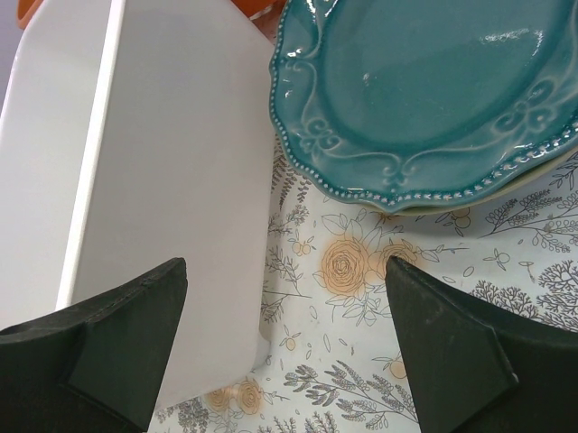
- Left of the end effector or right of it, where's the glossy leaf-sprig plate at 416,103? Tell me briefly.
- Right, I think.
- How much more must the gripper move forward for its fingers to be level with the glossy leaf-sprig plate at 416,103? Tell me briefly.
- About 3.5 inches, forward only.
